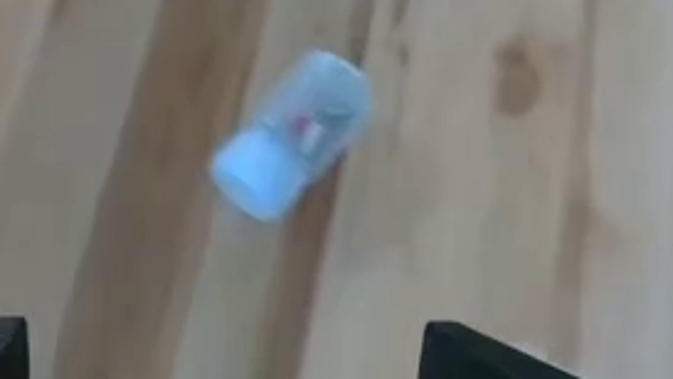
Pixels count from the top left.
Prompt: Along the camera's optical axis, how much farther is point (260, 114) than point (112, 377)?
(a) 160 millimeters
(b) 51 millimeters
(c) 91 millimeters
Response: b

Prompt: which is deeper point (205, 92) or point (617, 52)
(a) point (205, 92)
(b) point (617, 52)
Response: b

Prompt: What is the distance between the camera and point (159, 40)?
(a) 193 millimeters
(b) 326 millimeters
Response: b

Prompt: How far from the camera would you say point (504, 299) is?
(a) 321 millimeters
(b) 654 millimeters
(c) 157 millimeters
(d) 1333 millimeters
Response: a

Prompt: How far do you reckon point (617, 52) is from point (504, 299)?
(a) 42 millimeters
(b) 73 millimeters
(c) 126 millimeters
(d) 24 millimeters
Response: c

